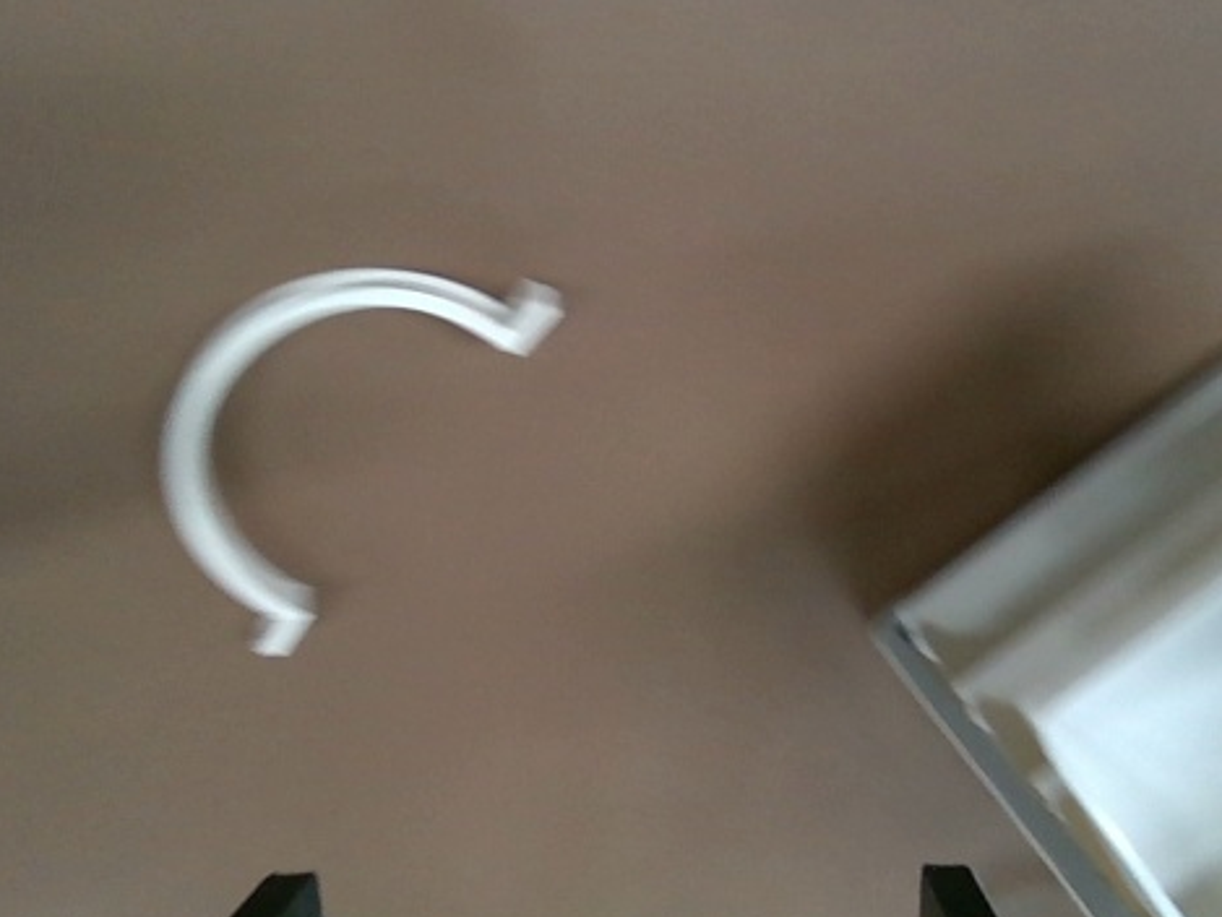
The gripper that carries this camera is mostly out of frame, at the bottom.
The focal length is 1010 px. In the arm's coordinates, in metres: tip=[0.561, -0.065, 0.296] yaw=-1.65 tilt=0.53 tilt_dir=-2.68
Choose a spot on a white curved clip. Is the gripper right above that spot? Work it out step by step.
White curved clip: pixel (191, 441)
Spot straight below the gripper: (451, 317)
Offset right in the picture ~ -0.106 m
Offset up in the picture ~ -0.038 m
Picture right, in the arm's axes = (cos(yaw), sin(yaw)) = (cos(-1.65), sin(-1.65)) = (-0.079, -0.997)
Picture up, in the arm's axes = (-sin(yaw), cos(yaw)) = (0.997, -0.079)
Move = offset right * picture right + offset up * picture up = -0.106 * (-0.079, -0.997) + (-0.038) * (0.997, -0.079) = (-0.030, 0.109) m
New position = tip + move = (0.561, -0.065) + (-0.030, 0.109) = (0.531, 0.044) m
Distance to move = sqrt((-0.030)**2 + 0.109**2) = 0.113 m
Lined up (within 0.02 m)? 0.113 >= 0.02, so no
